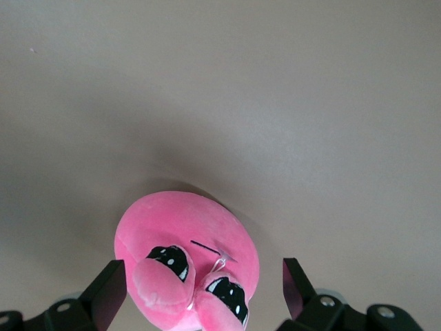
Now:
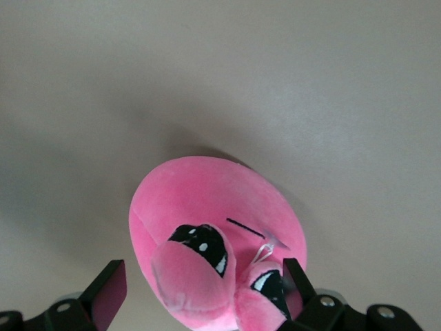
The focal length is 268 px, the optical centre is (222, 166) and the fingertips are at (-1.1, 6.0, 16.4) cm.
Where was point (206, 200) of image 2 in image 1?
[175, 227]
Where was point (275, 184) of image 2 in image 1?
[233, 210]
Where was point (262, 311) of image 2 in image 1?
[213, 305]
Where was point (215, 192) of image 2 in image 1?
[182, 220]
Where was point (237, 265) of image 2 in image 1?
[196, 274]
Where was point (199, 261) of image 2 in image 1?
[167, 272]
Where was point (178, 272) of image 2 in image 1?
[152, 279]
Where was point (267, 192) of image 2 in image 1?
[224, 218]
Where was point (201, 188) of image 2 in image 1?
[171, 218]
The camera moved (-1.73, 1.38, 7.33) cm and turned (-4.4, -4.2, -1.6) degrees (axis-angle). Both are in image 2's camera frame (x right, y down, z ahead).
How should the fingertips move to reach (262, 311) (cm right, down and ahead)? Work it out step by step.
Match in image 1: (213, 305)
Lens distortion: small
With the camera's turn undone = (213, 305) rotated by (4.4, 4.2, 1.6) degrees = (229, 280)
Disparity in x = 229 − 262 = -33 px
Pixels from centre = 229 − 222 = 7 px
Depth = (focal length × move right − pixels from centre × move ahead) ÷ disparity = (268 × (-1.73) − 7 × 7.33) ÷ (-33) = (-463.64 − 51.31) ÷ (-33) = -514.95 ÷ (-33) = 15.6 cm
Right of the camera = (x − centre x) × depth ÷ focal length = (262 − 222) × 15.6 ÷ 268 = 2.3 cm
Down from the camera = (y − centre y) × depth ÷ focal length = (311 − 166) × 15.6 ÷ 268 = 8.4 cm
Offset = (right, down, depth) − fingertips = (2.3, 8.4, 15.6) − (-1.1, 6.0, 16.4) = (3.4, 2.4, -0.8) cm
Between the fingers? no
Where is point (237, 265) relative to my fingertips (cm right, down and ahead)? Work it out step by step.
Match in image 1: (196, 274)
Lens distortion: small
With the camera's turn undone = (196, 274) rotated by (4.4, 4.2, 1.6) degrees = (214, 250)
Disparity in x = 214 − 237 = -23 px
Pixels from centre = 214 − 222 = -8 px
Depth = (focal length × move right − pixels from centre × move ahead) ÷ disparity = (268 × (-1.73) − (-8) × 7.33) ÷ (-23) = (-463.64 − (-58.64)) ÷ (-23) = -405 ÷ (-23) = 17.6 cm
Right of the camera = (x − centre x) × depth ÷ focal length = (237 − 222) × 17.6 ÷ 268 = 1.0 cm
Down from the camera = (y − centre y) × depth ÷ focal length = (265 − 166) × 17.6 ÷ 268 = 6.5 cm
Offset = (right, down, depth) − fingertips = (1.0, 6.5, 17.6) − (-1.1, 6.0, 16.4) = (2.1, 0.5, 1.2) cm
Between the fingers? maybe
